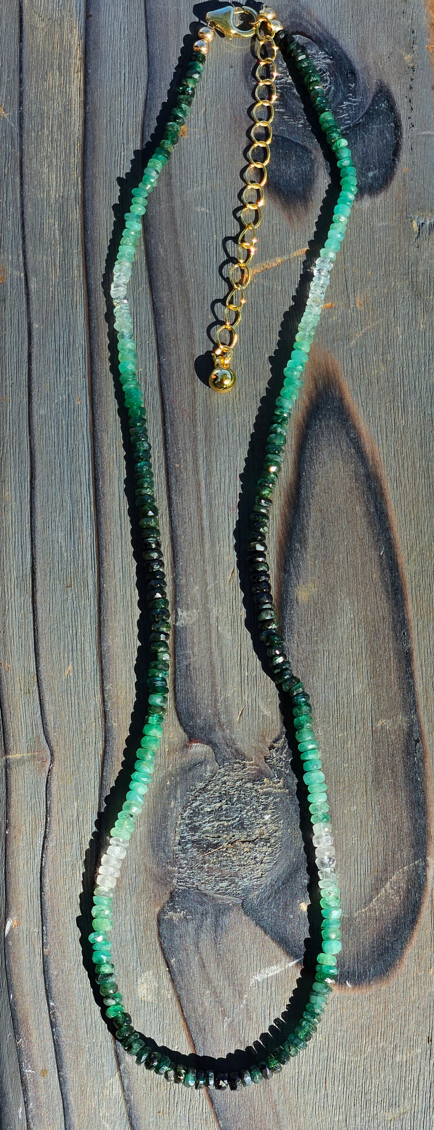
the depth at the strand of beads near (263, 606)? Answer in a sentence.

From the viewpoint of this photo, the strand of beads near (263, 606) is 7.6 inches away.

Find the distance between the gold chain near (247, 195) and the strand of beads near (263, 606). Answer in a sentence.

The distance of the gold chain near (247, 195) from the strand of beads near (263, 606) is about 3.0 inches.

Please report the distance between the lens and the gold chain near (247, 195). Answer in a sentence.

Along the camera's viewing axis, the gold chain near (247, 195) is 8.2 inches out.

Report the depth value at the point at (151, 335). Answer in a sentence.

The camera is separated from the point at (151, 335) by 8.0 inches.

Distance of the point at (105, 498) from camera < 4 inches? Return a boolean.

false

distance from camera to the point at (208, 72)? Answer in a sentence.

In this image, the depth of the point at (208, 72) is roughly 8.4 inches.

